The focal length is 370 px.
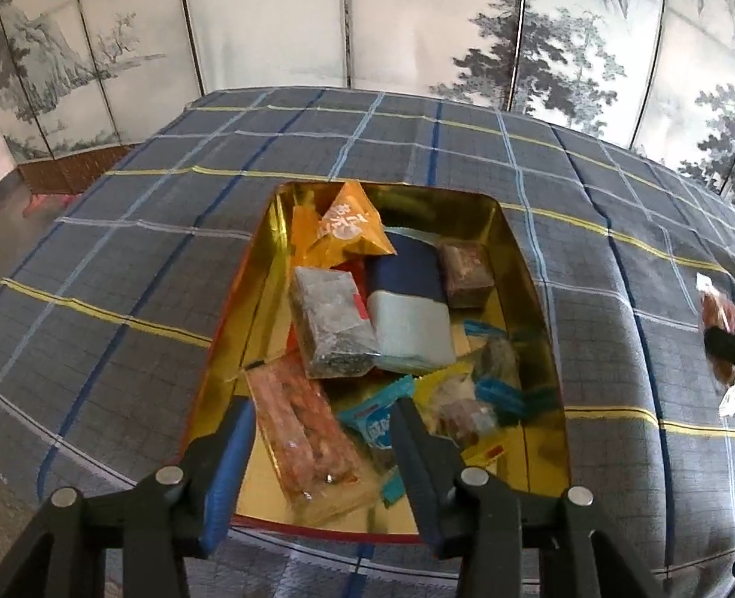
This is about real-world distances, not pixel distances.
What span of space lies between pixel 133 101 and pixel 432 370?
147.7 centimetres

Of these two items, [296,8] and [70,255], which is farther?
[296,8]

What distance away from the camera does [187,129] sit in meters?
0.49

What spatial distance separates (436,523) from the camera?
2.68 inches

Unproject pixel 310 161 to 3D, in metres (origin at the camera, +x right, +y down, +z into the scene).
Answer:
(-0.063, -0.159, 0.400)

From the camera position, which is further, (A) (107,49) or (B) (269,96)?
(A) (107,49)

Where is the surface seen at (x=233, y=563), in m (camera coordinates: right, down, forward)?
(-0.063, 0.134, 0.141)

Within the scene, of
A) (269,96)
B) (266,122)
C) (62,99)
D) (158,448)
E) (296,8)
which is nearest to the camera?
(158,448)

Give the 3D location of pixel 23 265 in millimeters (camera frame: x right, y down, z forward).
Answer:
(-382, -42, 276)

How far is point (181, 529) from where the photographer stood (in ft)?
0.19

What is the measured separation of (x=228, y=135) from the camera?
457 mm

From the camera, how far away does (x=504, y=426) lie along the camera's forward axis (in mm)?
194

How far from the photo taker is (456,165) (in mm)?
407

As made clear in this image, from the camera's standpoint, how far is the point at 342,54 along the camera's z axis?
93.5 centimetres

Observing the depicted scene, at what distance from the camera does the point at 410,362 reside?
206 mm

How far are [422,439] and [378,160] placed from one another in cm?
36.9

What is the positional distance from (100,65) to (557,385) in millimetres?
1620

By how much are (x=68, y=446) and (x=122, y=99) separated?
4.720ft

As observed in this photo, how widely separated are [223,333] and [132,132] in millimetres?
1479

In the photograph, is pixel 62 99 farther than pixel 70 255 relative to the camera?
Yes

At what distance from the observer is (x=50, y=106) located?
101.3cm

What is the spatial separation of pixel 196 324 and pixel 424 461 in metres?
0.21

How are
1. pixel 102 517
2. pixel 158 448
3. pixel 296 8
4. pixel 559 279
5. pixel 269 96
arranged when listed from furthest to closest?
pixel 296 8 > pixel 269 96 > pixel 559 279 > pixel 158 448 > pixel 102 517
